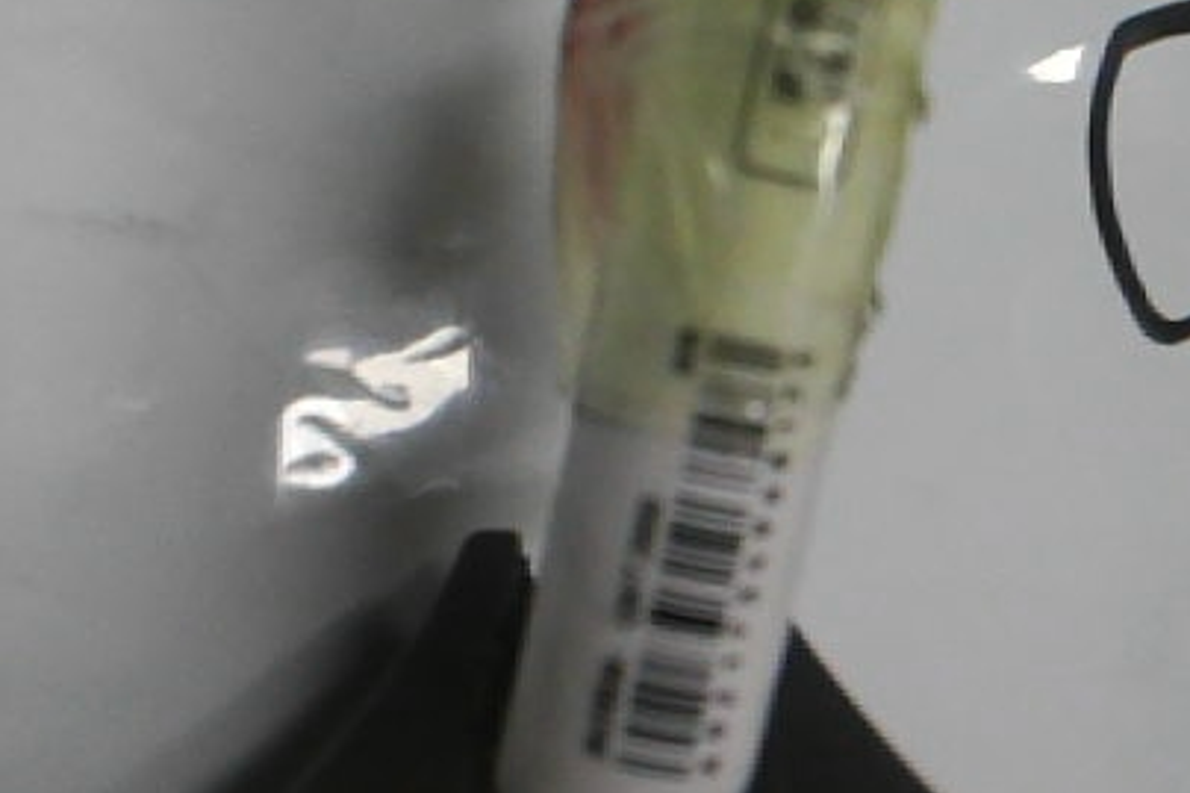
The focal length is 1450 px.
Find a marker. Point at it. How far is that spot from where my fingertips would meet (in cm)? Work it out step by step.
Where the fingertips would meet: pixel (600, 640), depth: about 11.6 cm
Marker: pixel (767, 231), depth: about 7.0 cm
Ahead = object depth - fingertip depth = 7.0 - 11.6 = -4.6 cm
Right of the fingertips: about 0.8 cm
Down from the fingertips: about -3.3 cm
Total distance = sqrt(ahead^2 + right^2 + down^2) = sqrt((-4.6)^2 + 0.8^2 + (-3.3)^2) = 5.7 cm
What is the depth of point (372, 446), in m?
0.116
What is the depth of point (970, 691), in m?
0.154
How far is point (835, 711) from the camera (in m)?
0.086
